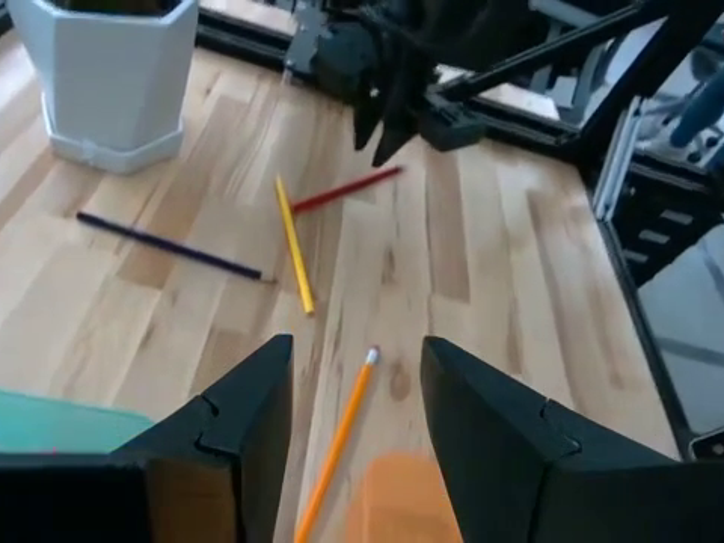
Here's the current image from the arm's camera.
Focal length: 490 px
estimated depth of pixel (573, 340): 481 millimetres
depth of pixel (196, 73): 578 millimetres
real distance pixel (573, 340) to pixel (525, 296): 59 millimetres
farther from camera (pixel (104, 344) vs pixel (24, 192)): pixel (24, 192)
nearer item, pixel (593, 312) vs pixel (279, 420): pixel (279, 420)
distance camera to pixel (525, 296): 500 millimetres
